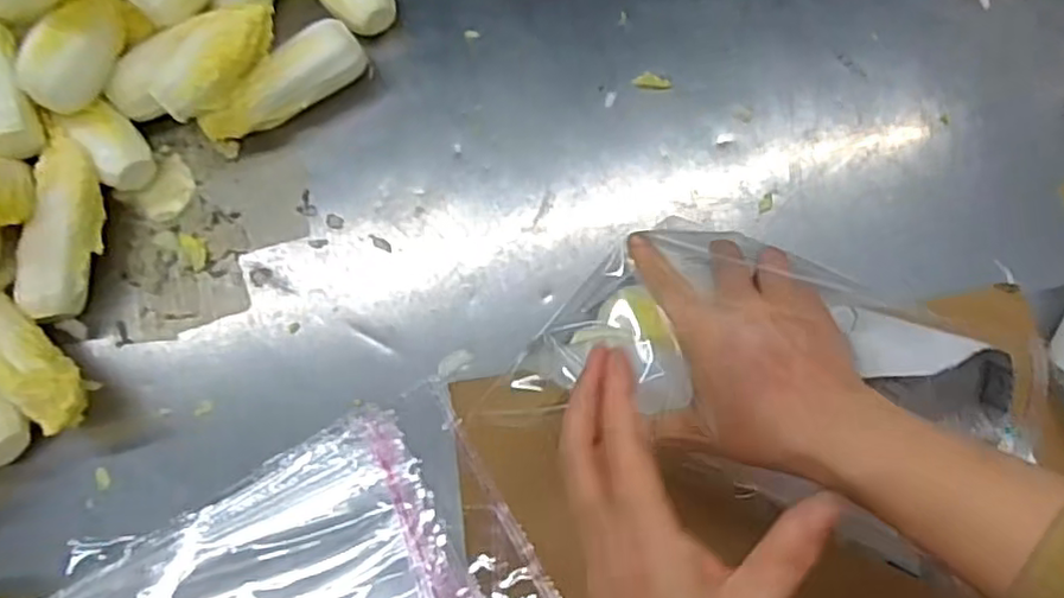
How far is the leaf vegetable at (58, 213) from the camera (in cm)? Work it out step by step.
Edges: (76, 140), (36, 320)
Physical span ≈ 13.7 cm
Span in the image = √((76 - 36)² + (320 - 140)²) = 184 px
Focal length ≈ 730 px
Depth = focal length × physical span / span in the image = 730 × 13.7 / 184 = 54.4 cm
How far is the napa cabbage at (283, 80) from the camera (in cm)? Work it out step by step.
Edges: (202, 132), (358, 41)
Physical span ≈ 14.4 cm
Span in the image = √((358 - 202)² + (132 - 41)²) = 181 px
Depth = focal length × physical span / span in the image = 730 × 14.4 / 181 = 58.1 cm
